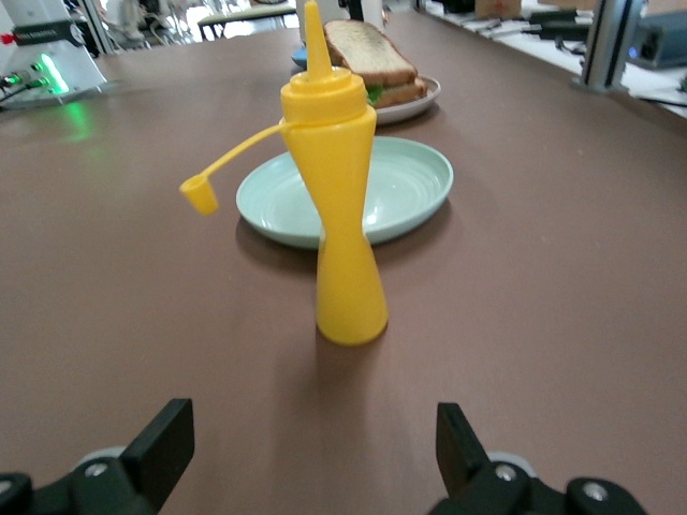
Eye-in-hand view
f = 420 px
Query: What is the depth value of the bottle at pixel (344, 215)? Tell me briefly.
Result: Looks like 20.8cm.
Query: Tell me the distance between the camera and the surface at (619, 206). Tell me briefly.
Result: Estimated at 34.1cm.
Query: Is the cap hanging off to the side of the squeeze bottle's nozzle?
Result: Yes, the cap is hanging off to the left on its strap.
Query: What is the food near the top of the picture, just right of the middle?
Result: A sandwich
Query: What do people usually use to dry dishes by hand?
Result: A dish towel
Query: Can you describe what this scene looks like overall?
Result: A yellow squeeze bottle stands on a brown tabletop in front of a pale green plate, with a sandwich on another plate farther back. Two dark gripper fingers reach in from the bottom of the view. Some equipment and furniture can be seen in the background.
